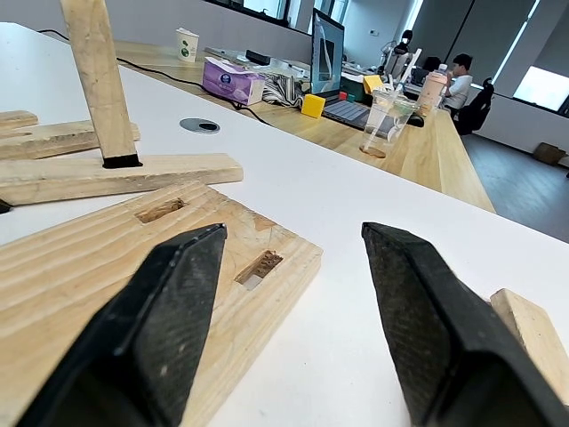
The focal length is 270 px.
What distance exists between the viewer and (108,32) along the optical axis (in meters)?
0.193

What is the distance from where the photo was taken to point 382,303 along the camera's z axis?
8.3 centimetres

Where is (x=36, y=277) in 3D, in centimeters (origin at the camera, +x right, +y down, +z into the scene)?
(-12.6, 2.7, 13.3)

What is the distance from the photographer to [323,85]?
860 millimetres

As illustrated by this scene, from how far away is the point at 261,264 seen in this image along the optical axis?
17.4 centimetres

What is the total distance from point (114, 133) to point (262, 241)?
0.160 m

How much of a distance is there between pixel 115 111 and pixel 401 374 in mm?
262

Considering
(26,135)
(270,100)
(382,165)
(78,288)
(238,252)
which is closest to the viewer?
(78,288)

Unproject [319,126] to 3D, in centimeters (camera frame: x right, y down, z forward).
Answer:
(7.7, -24.7, 69.0)

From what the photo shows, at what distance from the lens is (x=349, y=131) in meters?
0.732

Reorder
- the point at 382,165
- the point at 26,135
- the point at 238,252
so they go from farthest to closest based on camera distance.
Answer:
the point at 382,165, the point at 26,135, the point at 238,252

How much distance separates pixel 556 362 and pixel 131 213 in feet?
0.992

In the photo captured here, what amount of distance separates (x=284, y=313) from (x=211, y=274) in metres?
0.093

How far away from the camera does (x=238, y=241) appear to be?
18.7 cm

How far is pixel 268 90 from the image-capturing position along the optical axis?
2.430 ft

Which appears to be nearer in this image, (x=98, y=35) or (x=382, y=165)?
(x=98, y=35)

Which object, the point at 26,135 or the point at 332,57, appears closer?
the point at 26,135

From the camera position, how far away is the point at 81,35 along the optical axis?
7.27 inches

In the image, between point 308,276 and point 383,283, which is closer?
point 383,283

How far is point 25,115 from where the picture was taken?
317 mm

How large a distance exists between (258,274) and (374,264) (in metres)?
0.090

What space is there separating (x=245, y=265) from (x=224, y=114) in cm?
43.0

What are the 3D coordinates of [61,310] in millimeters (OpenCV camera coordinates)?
(-105, 40, 125)
